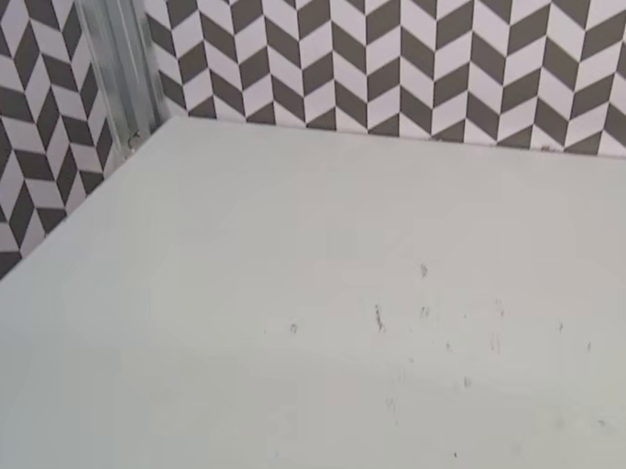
The surface at (x=622, y=279) lies at a distance from the surface at (x=348, y=30) of about 0.271 m.
As far as I can tell, the surface at (x=538, y=361) is 0.302 m from the camera.
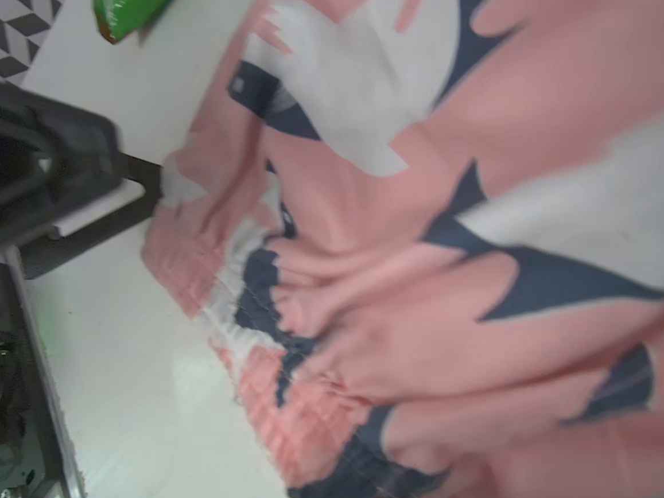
The surface at (x=383, y=357) lies at a distance from the surface at (x=598, y=376) of about 0.050 m.
As far as I can tell, the surface at (x=486, y=226) is 0.113 m from the camera.
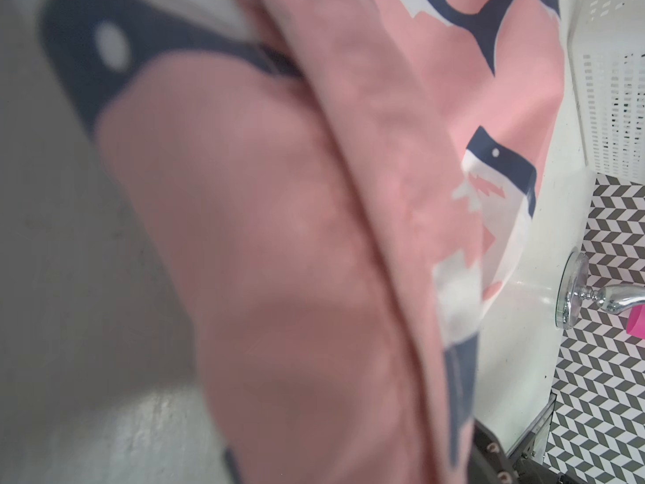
The surface at (x=46, y=133) lies at a distance from the surface at (x=559, y=140) of about 0.499 m.
As far as I can tell, the surface at (x=109, y=309) is 0.098 m from the camera.
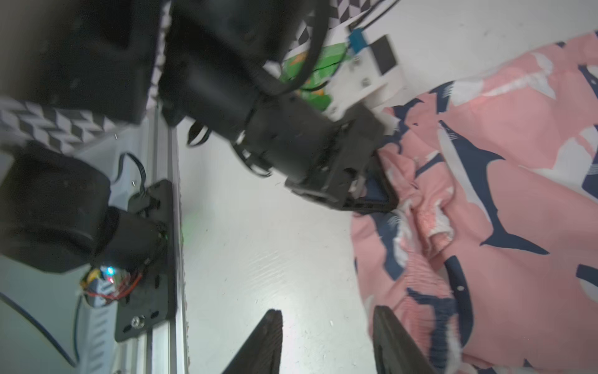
The surface at (x=215, y=272) lies at a distance from the surface at (x=371, y=315) of about 0.192 m.
As far as I can tell, the surface at (x=430, y=67) is 0.292 m from the camera.
